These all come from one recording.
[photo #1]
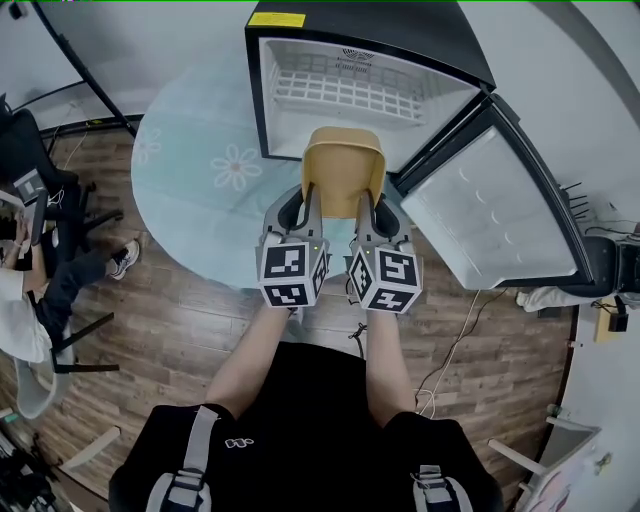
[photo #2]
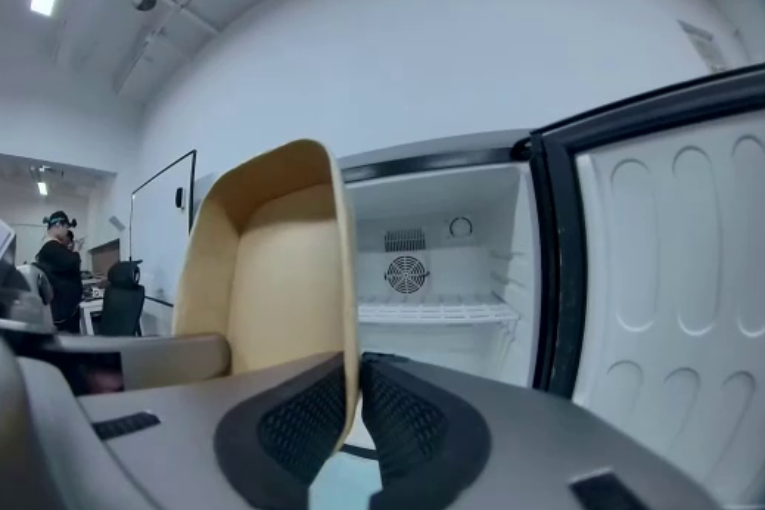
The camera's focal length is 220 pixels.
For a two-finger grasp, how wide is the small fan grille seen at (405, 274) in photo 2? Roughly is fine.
Approx. 9 centimeters
